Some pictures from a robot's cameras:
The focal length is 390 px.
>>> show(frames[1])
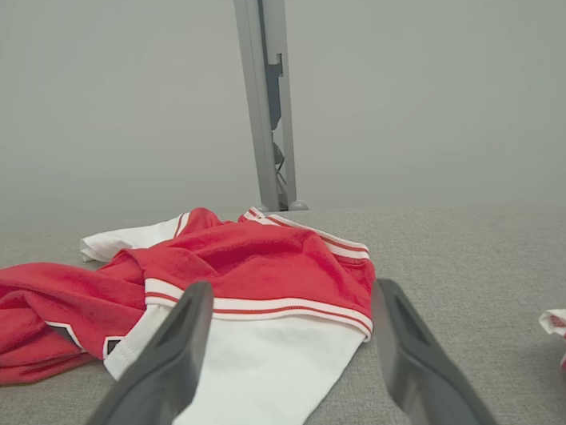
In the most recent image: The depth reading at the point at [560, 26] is 24.4 inches.
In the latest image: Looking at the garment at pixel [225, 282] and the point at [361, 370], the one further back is the garment at pixel [225, 282].
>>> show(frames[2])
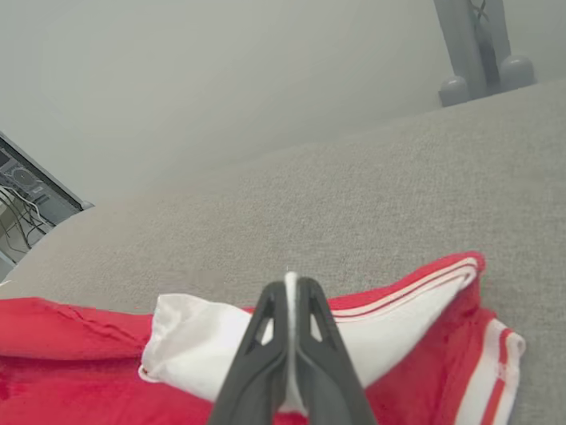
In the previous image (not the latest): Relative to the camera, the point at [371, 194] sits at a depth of 30.0 inches.
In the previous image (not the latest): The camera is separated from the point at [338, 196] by 30.3 inches.
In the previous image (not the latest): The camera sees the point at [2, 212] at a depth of 30.9 inches.
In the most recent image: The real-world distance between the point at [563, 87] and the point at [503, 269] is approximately 6.1 inches.
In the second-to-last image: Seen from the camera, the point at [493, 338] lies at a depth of 10.0 inches.
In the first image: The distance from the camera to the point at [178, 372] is 3.0 inches.
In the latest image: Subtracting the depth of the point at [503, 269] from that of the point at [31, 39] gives 22.7 inches.
